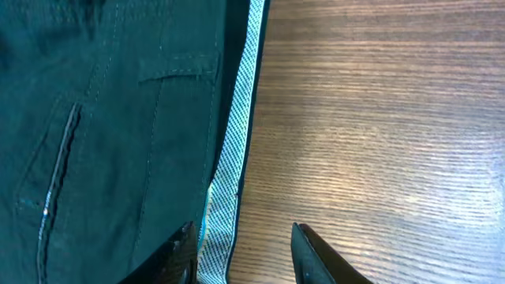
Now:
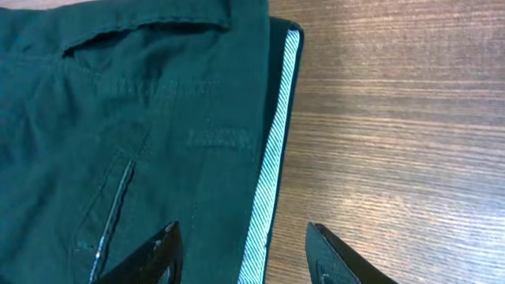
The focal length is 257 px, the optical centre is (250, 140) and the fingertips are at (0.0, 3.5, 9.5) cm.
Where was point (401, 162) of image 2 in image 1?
[378, 90]
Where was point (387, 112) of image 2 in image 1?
[365, 34]
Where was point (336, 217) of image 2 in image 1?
[309, 154]
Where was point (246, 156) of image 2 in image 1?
[204, 83]
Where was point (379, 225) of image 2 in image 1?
[355, 159]
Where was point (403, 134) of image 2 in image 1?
[381, 58]
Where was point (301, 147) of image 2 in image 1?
[270, 81]
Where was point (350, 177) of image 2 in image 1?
[324, 109]
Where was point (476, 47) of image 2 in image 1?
out of view
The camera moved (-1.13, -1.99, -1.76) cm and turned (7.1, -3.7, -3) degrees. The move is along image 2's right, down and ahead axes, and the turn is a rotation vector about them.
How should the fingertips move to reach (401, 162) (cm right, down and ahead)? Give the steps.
In image 1: (378, 90)
Lens distortion: small
Without the rotation = (378, 90) rotated by (-7.1, 3.7, 3) degrees = (399, 129)
Parallax in y = 129 - 162 = -33 px
Pixels from centre = 129 - 140 = -11 px
Depth = (focal length · move down - pixels from centre · move ahead) / parallax = (257 · (-1.99) - (-11) · (-1.76)) / (-33) = (-511.43 - 19.36) / (-33) = -530.79 / (-33) = 16.1 cm
Right of the camera ≈ 9.6 cm
Down from the camera ≈ 1.3 cm
From the fingertips = (right, down, depth) - fingertips = (9.6, 1.3, 16.1) - (0.0, 3.5, 9.5) = (9.6, -2.2, 6.6) cm
Would the fingertips close on that exact spot? no
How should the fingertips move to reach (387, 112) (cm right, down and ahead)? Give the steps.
In image 1: (365, 34)
Lens distortion: small
Without the rotation = (365, 34) rotated by (-7.1, 3.7, 3) degrees = (385, 73)
Parallax in y = 73 - 112 = -39 px
Pixels from centre = 73 - 140 = -67 px
Depth = (focal length · move down - pixels from centre · move ahead) / parallax = (257 · (-1.99) - (-67) · (-1.76)) / (-39) = (-511.43 - 117.92) / (-39) = -629.35 / (-39) = 16.1 cm
Right of the camera = (x - centre x) · depth / focal length = (387 - 250) · 16.1 / 257 = 8.6 cm
Down from the camera = (y - centre y) · depth / focal length = (112 - 140) · 16.1 / 257 = -1.8 cm
From the fingertips = (right, down, depth) - fingertips = (8.6, -1.8, 16.1) - (0.0, 3.5, 9.5) = (8.6, -5.3, 6.6) cm
Would the fingertips close on that exact spot? no
